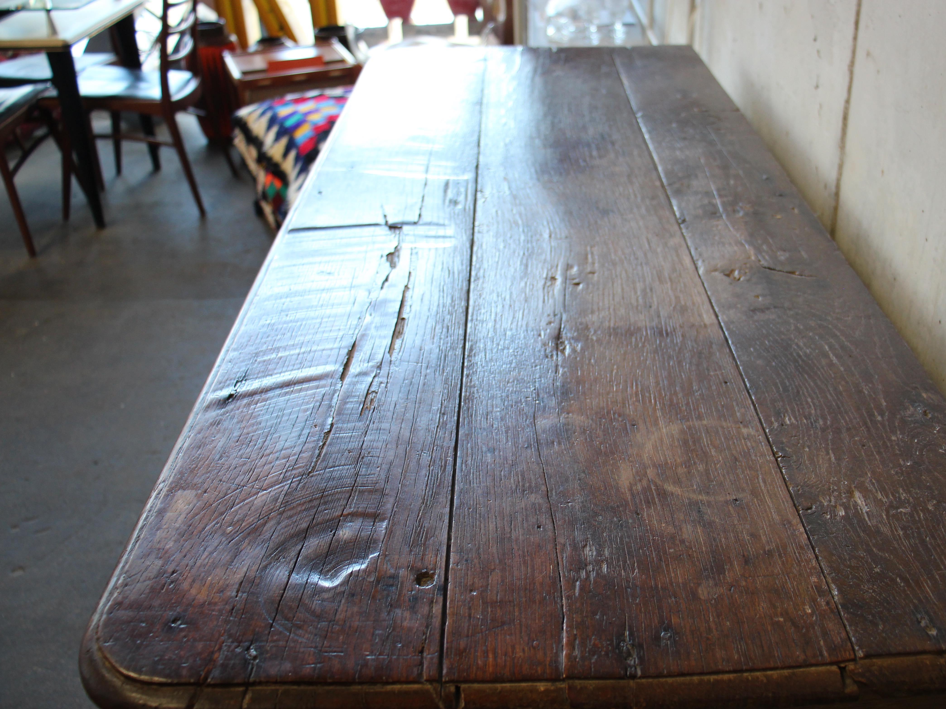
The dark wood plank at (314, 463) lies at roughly 106 centimeters from the camera.
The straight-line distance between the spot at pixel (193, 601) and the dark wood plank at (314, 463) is 18 centimeters.
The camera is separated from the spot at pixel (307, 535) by 99 centimeters.
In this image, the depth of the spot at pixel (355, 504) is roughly 102 centimeters.
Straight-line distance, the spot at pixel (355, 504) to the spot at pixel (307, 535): 5 centimeters.
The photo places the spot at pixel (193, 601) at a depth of 94 centimeters.
